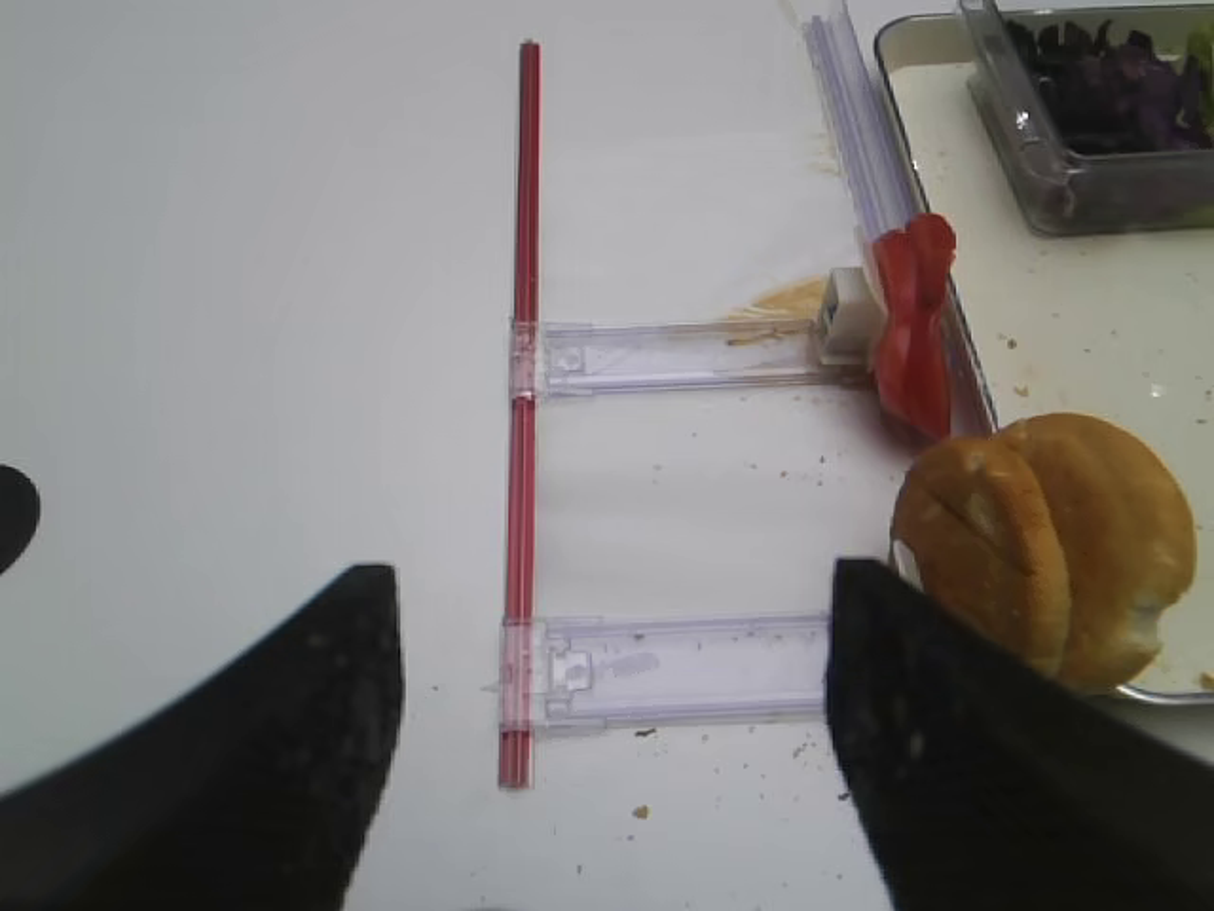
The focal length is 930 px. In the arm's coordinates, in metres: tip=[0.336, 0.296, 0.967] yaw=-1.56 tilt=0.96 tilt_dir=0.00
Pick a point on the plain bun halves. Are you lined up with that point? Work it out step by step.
Plain bun halves: at (1044, 553)
Spot straight below the gripper: (600, 868)
Gap right in the image ≈ 0.122 m
Gap up in the image ≈ 0.066 m
Image right, in the arm's axes = (cos(yaw), sin(yaw)) = (cos(-1.56), sin(-1.56)) = (0.011, -1.000)
Image up, in the arm's axes = (-sin(yaw), cos(yaw)) = (1.000, 0.011)
Move = gap right · image right + gap up · image up = 0.122 · (0.011, -1.000) + 0.066 · (1.000, 0.011) = (0.067, -0.121) m
Goal = tip + move = (0.336, 0.296) + (0.067, -0.121) = (0.403, 0.175) m
Length of the move = √(0.067² + (-0.121)²) = 0.138 m
Lined up (within 0.02 m)? 0.138 ≥ 0.02, so no
